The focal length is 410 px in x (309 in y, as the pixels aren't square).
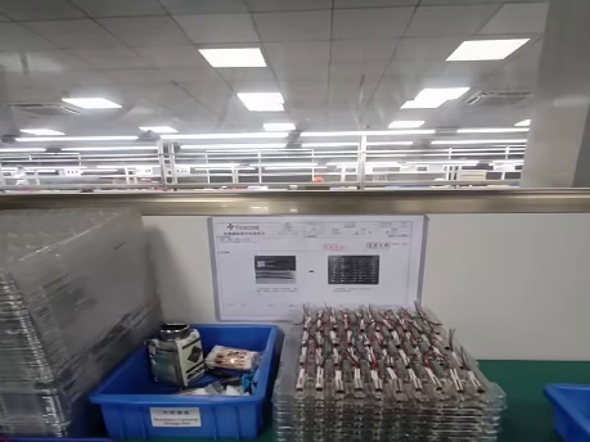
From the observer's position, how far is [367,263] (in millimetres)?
594

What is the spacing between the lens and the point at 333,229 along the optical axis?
1.935 feet

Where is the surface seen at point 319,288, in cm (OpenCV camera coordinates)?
(3.6, 13.7, 60.0)

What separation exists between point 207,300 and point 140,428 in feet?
0.868

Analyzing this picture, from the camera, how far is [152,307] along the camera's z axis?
571mm

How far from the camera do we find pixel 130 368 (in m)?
0.484

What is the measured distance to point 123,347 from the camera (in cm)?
48.1

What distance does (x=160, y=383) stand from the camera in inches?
20.08

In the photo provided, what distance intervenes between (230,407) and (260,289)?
0.255 meters

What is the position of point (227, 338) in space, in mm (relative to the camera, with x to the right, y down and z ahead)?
(-108, 247, 611)

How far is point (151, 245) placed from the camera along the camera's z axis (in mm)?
585

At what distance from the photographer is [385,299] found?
1.948ft

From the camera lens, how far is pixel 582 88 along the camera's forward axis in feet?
8.032

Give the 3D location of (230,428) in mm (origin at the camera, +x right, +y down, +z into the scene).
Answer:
(-68, 287, 380)
